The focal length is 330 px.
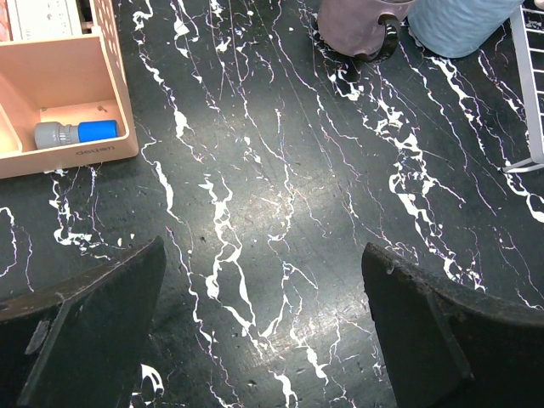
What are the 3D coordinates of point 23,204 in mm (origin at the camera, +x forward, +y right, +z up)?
(291, -214, 2)

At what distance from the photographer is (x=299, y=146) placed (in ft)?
1.134

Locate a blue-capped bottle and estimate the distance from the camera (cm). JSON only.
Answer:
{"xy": [76, 131], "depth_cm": 28.2}

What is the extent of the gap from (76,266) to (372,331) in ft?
0.906

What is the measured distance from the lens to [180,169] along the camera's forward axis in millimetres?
320

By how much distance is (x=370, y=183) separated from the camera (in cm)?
35.0

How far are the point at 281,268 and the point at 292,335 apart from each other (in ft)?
0.202

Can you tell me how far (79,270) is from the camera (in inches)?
11.30

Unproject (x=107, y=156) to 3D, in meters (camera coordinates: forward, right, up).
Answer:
(0.301, -0.144, 0.045)

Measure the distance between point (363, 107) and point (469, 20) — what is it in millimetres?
141

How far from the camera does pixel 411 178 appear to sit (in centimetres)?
35.9

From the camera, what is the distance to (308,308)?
31.2 centimetres

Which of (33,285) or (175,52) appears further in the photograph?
(175,52)

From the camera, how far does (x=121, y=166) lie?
312 millimetres

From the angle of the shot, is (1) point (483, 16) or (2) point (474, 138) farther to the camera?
(2) point (474, 138)

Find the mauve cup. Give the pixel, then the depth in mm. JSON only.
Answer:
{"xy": [361, 21], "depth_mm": 320}

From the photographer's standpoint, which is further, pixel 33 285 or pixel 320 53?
pixel 320 53

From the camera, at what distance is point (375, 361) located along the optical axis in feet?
1.022

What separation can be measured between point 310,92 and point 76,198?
0.257m
